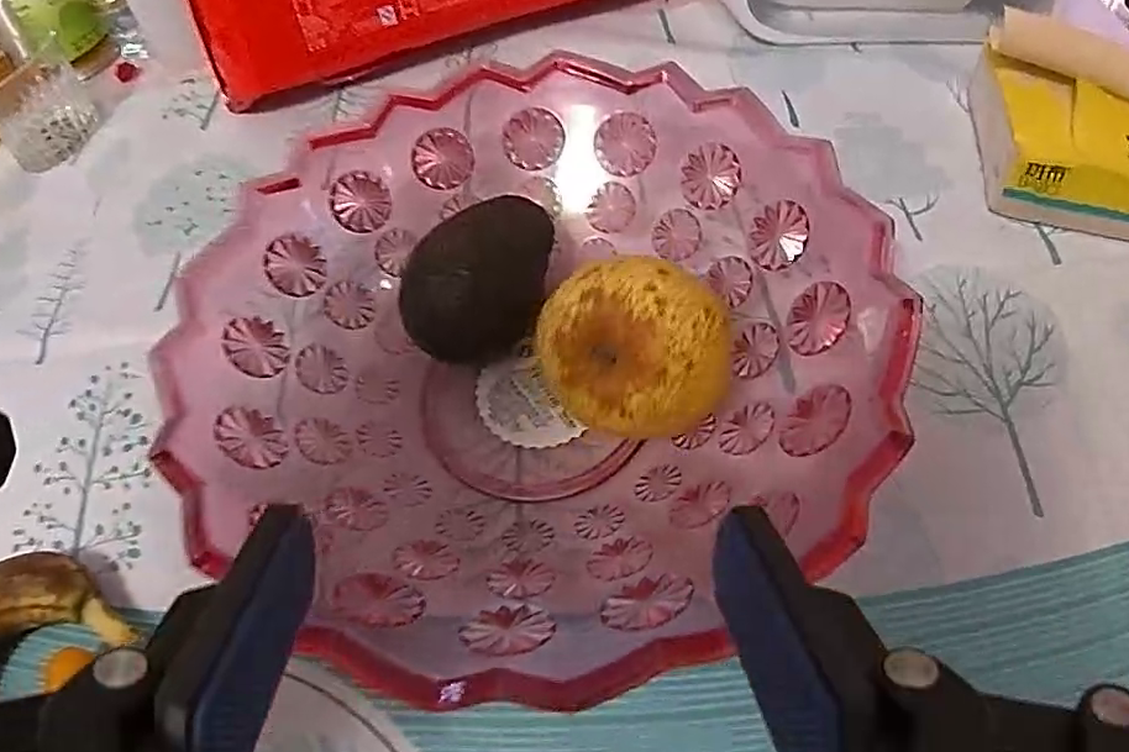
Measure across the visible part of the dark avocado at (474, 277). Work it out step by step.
Actual size ≈ 6.7 cm
Opposite edges: (460, 365), (488, 199)
Apparent size = sqrt((488 - 460)^2 + (365 - 199)^2) = 168 px
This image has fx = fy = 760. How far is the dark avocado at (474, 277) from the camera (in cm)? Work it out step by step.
Depth = focal length * actual size / apparent size = 760 * 6.7 / 168 = 30.3 cm
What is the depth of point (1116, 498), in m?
0.23
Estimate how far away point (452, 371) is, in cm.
32.1
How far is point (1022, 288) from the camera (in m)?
0.30
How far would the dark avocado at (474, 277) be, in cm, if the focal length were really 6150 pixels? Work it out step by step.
Depth = focal length * actual size / apparent size = 6150 * 6.7 / 168 = 245.3 cm
